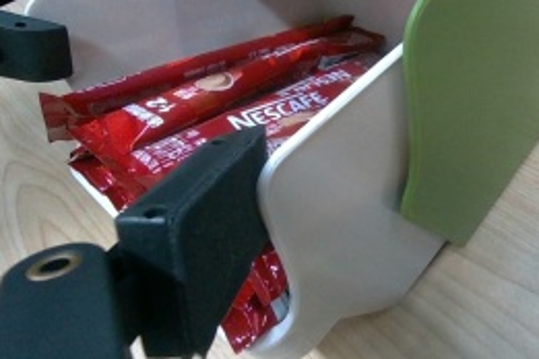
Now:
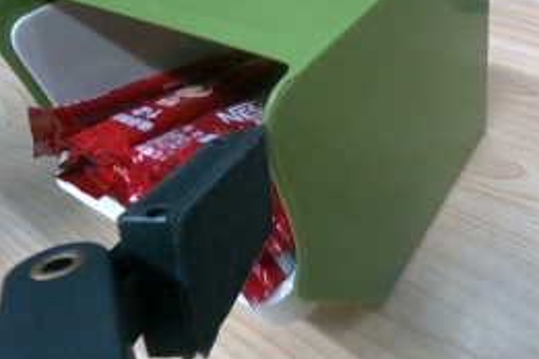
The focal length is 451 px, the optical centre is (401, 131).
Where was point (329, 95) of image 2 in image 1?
[462, 14]
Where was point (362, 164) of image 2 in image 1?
[474, 94]
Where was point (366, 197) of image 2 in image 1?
[471, 129]
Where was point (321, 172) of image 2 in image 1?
[442, 92]
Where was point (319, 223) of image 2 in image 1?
[432, 145]
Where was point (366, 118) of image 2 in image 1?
[485, 47]
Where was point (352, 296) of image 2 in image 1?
[443, 228]
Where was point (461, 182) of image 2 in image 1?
out of view
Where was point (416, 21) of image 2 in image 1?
out of view
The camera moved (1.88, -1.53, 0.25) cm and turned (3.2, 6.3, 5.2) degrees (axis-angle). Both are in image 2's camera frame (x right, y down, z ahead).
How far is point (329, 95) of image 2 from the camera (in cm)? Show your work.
In image 1: (462, 14)
Lens distortion: small
With the camera's turn undone = (462, 14) rotated by (-3.2, -6.3, -5.2) degrees = (402, 39)
Shift in x = 402 - 329 = 73 px
Pixels from centre = 402 - 401 = 1 px
Depth = (focal length * move right - pixels from centre * move ahead) / shift = (451 * 1.88 - 1 * 0.25) / 73 = (847.88 - 0.25) / 73 = 847.63 / 73 = 11.6 cm
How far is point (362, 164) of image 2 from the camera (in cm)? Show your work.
In image 1: (474, 94)
Lens distortion: small
With the camera's turn undone = (474, 94) rotated by (-3.2, -6.3, -5.2) degrees = (421, 115)
Shift in x = 421 - 362 = 59 px
Pixels from centre = 421 - 401 = 20 px
Depth = (focal length * move right - pixels from centre * move ahead) / shift = (451 * 1.88 - 20 * 0.25) / 59 = (847.88 - 5) / 59 = 842.88 / 59 = 14.3 cm
